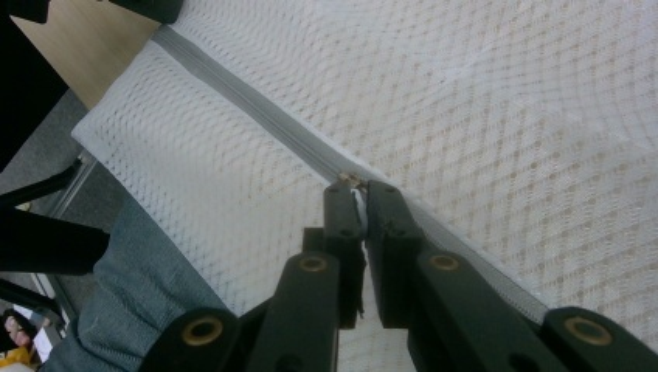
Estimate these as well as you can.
How far do you reckon the spot at column 301, row 70 is from the spot at column 511, row 86 (millimetres)? No need to be exact. Leave out the unit.
Answer:
106
how far is it the spot at column 93, row 199 to the spot at column 64, row 287
(Unit: millimetres) No need to be exact. Leave out the unit.
Answer:
329
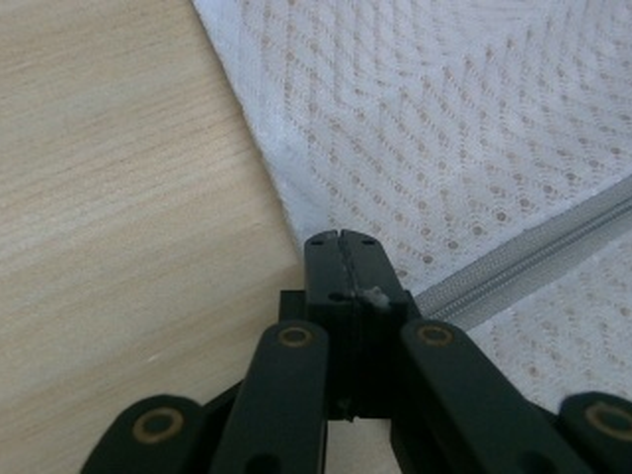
How far do you reckon the spot at column 78, row 320 is from the spot at column 131, row 417 (millimetres)? No need to be exact. Leave out the unit.
Answer:
64
how far is it the spot at column 129, row 224 to the spot at column 259, row 297
(Unit: millimetres) No need to be exact. Leave out the unit.
Answer:
42
